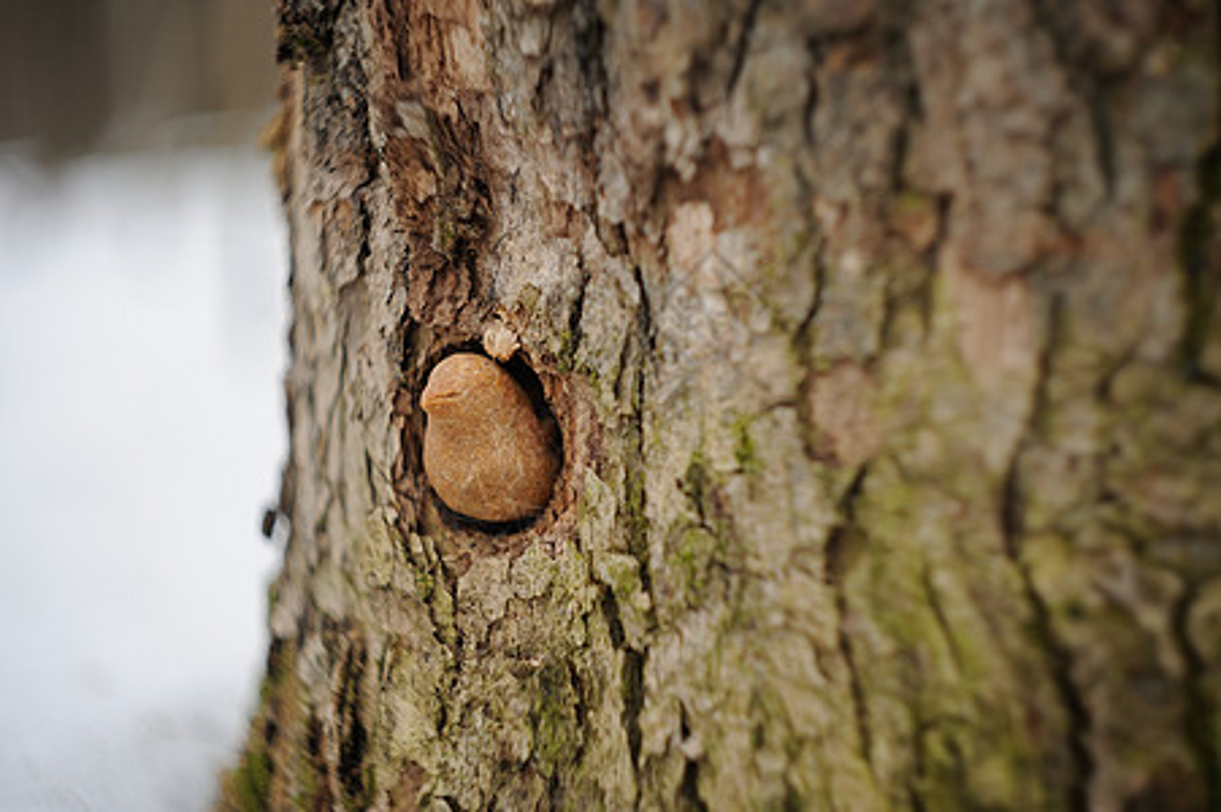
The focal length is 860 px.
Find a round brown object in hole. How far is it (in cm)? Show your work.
Pixel: (485, 442)
Endpoints: (450, 355), (521, 518)
Size in pixels = sqrt((521 - 450)^2 + (518 - 355)^2) = 178 px
True size ≈ 5.3 cm
Distance = focal length * true size / size in pixels = 860 * 5.3 / 178 = 25.6 cm
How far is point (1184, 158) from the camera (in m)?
0.166
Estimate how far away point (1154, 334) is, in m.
0.170
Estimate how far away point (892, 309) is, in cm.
19.2
